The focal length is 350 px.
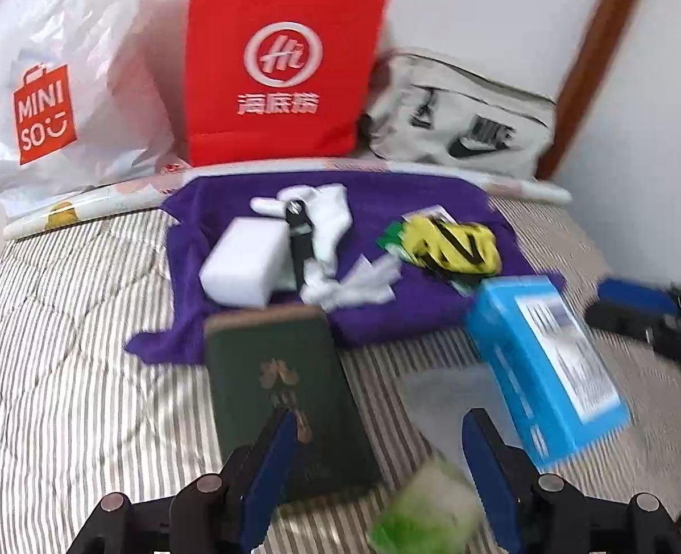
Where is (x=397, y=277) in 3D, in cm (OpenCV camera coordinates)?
(5.1, 0.1, 31.1)

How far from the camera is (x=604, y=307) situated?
0.468 feet

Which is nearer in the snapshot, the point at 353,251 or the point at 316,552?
the point at 316,552

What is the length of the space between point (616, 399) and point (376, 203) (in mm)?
336

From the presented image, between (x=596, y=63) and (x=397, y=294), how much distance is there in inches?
27.62

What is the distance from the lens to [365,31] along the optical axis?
348 mm

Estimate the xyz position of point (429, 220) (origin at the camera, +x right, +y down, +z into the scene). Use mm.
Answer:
(89, -58, 346)

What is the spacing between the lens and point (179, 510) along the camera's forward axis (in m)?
0.060

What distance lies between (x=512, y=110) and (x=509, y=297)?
37.7 centimetres

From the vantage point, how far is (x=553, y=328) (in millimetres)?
252

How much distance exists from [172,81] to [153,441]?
40.8cm

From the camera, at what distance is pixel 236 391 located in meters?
0.178

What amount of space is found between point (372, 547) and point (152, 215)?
1.281 ft

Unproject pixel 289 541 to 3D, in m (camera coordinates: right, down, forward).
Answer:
(-0.037, 0.162, 0.171)

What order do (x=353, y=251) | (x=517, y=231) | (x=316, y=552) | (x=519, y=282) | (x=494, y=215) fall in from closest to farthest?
(x=316, y=552)
(x=519, y=282)
(x=353, y=251)
(x=494, y=215)
(x=517, y=231)

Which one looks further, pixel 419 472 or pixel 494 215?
pixel 494 215

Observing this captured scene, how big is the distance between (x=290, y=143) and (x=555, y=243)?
1.359ft

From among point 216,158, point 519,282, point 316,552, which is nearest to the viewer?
point 316,552

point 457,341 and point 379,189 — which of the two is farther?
point 379,189

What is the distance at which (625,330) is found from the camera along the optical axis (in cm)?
13.2

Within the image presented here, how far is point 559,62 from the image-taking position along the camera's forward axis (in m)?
0.536

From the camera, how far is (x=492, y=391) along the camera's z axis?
269 millimetres

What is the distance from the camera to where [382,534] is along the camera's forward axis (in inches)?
6.48
